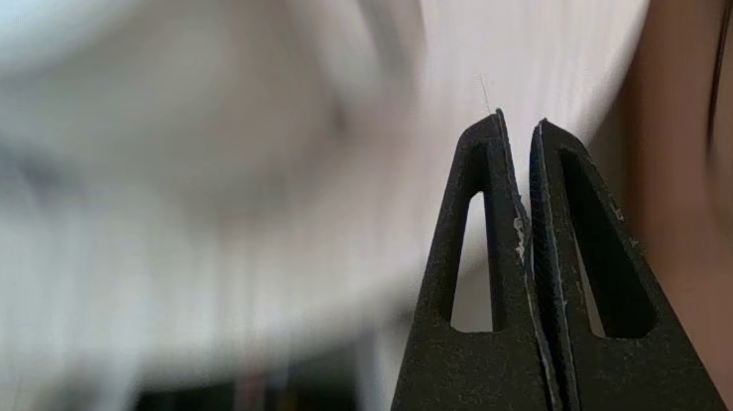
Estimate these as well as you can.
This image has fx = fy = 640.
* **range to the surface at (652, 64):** 61.4 centimeters.
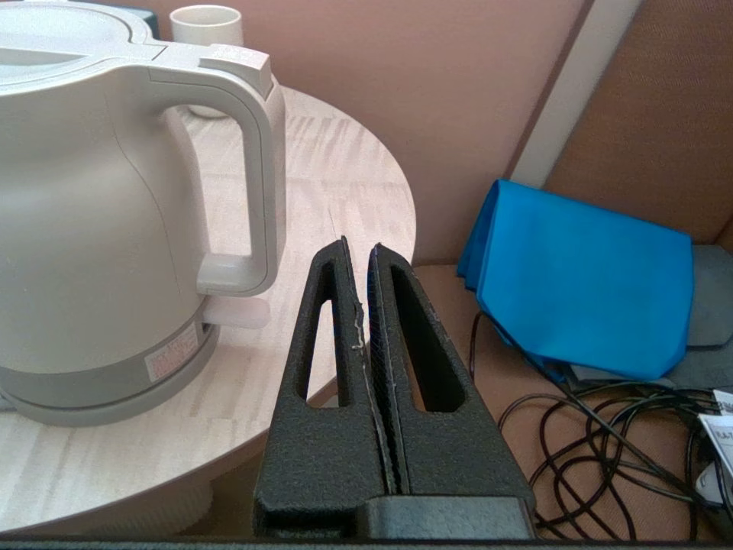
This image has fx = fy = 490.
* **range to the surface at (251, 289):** 25.4 centimeters.
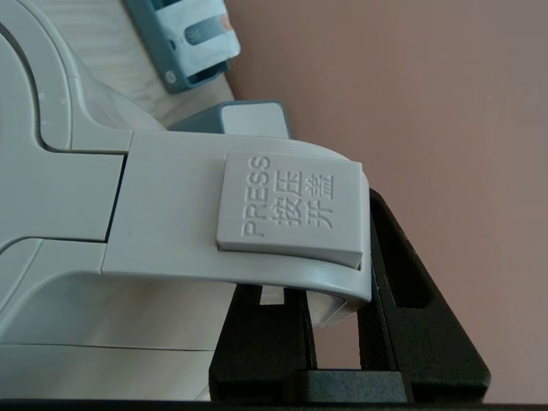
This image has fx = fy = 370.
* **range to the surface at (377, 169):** 47.9 centimeters.
